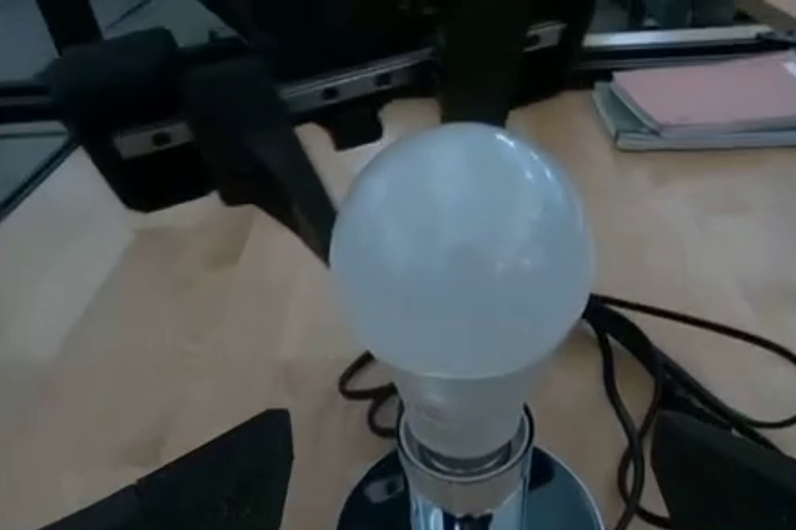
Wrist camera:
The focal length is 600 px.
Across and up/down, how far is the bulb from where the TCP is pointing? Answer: 0.1 in left, 1.3 in up
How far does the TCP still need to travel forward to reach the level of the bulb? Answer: 0.5 in
